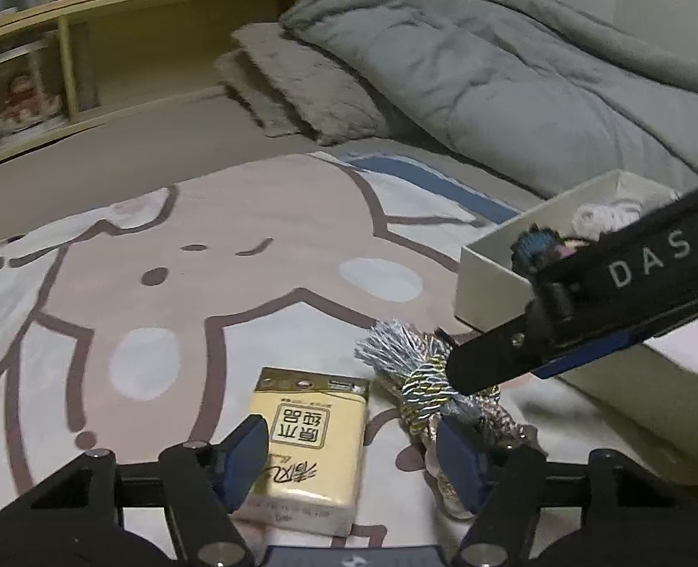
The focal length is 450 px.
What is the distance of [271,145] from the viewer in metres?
0.68

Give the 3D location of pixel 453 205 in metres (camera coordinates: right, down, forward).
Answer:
(0.095, -0.072, 0.396)

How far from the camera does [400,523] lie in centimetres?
16.5

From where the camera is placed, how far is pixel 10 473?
0.16 metres

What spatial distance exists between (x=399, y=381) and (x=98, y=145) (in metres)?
0.74

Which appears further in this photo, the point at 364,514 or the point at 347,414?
the point at 347,414

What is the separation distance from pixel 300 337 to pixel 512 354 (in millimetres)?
158

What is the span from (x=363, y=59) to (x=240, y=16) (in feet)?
2.21

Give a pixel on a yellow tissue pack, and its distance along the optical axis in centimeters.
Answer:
[311, 435], 17.7 centimeters

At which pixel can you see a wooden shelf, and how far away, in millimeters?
(56, 65), 722 millimeters

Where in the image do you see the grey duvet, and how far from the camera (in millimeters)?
(503, 71), 590 millimeters

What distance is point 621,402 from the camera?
0.20 m

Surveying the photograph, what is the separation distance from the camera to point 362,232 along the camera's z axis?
14.61 inches

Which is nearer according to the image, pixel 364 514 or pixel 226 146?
pixel 364 514

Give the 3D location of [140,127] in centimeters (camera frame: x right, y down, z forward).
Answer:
(-40.1, -31.0, 76.2)

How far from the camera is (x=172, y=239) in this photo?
36.7 cm

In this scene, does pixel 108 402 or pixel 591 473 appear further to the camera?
pixel 108 402

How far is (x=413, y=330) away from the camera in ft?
0.73

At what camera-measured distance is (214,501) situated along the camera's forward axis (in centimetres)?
7.4

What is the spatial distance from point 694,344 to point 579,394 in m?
0.12
